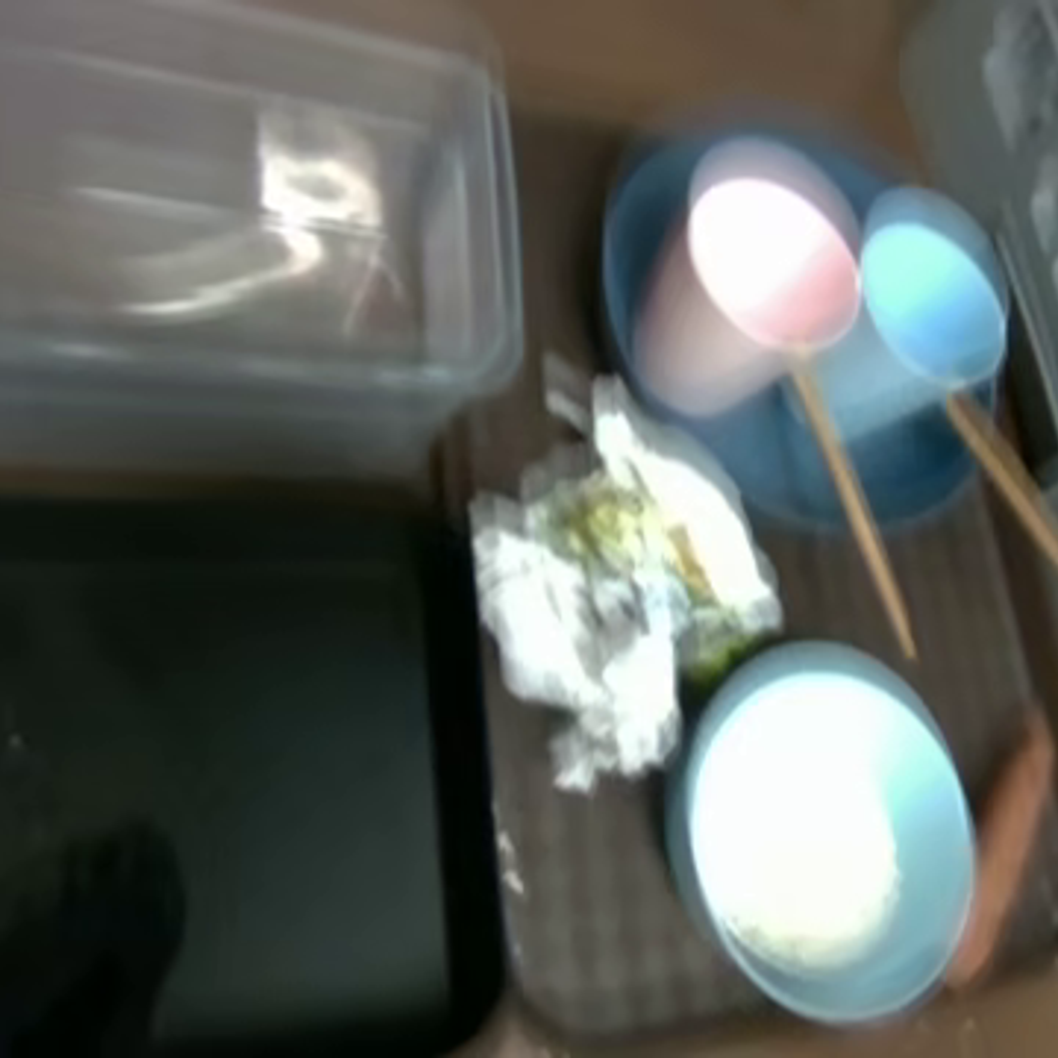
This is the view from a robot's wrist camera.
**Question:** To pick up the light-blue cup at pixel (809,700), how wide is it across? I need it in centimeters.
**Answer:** Around 12.7 cm, I'd say.

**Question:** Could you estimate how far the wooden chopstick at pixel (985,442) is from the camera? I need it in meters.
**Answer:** It's roughly 0.428 m from the lens.

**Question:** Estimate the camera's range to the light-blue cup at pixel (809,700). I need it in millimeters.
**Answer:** The depth is 374 mm.

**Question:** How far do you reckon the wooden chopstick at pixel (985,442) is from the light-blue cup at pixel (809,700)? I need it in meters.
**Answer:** I'd say 0.149 m.

